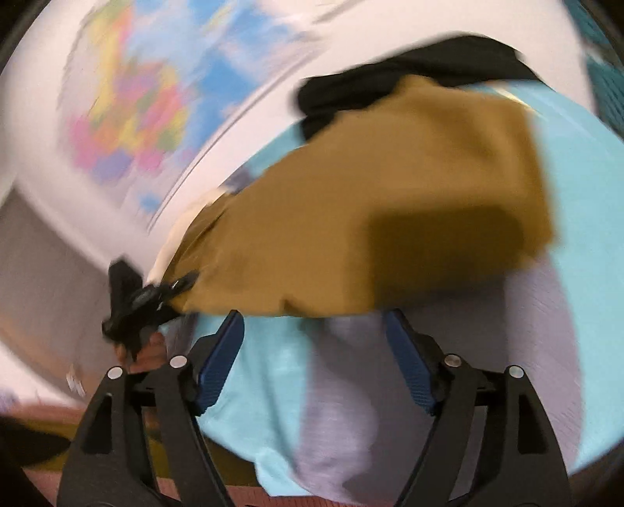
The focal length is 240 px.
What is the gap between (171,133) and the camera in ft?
1.631

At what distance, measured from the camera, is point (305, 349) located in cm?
17.5

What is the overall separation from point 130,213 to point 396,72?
1.019 meters

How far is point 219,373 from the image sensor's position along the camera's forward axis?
0.245ft

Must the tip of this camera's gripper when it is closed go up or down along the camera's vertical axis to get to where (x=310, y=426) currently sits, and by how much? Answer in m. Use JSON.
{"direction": "down", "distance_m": 0.085}

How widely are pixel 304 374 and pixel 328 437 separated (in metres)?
0.053

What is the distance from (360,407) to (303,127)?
1.297ft

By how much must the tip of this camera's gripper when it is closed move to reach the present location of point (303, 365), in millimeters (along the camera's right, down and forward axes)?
(-9, 49, 40)

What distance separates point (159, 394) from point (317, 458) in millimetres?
125

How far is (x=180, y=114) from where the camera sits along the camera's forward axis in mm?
452

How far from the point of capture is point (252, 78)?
0.378m

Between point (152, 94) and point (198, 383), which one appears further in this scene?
point (152, 94)

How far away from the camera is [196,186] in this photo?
62.3cm

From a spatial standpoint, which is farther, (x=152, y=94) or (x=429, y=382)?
(x=152, y=94)

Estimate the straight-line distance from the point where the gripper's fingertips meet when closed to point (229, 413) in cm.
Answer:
14.5

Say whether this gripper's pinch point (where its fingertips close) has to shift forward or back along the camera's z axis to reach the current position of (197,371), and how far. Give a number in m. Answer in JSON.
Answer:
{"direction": "back", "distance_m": 0.064}

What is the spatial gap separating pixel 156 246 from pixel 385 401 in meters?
1.087

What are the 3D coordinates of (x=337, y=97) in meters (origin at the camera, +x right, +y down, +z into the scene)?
(0.037, -0.239, 0.311)

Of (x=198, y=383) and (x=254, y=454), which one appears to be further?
(x=254, y=454)

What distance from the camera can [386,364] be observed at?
135 mm

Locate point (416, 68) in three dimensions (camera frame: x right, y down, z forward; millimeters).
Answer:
(142, -255, 235)

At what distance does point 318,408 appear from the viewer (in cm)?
14.2

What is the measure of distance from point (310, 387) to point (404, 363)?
9.6 cm

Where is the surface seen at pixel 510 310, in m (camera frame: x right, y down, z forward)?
(0.112, 0.033, 0.099)

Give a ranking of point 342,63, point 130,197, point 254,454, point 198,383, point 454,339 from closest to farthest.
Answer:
point 198,383
point 454,339
point 254,454
point 342,63
point 130,197

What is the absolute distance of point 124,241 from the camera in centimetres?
92.9

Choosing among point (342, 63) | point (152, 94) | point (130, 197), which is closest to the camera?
point (342, 63)
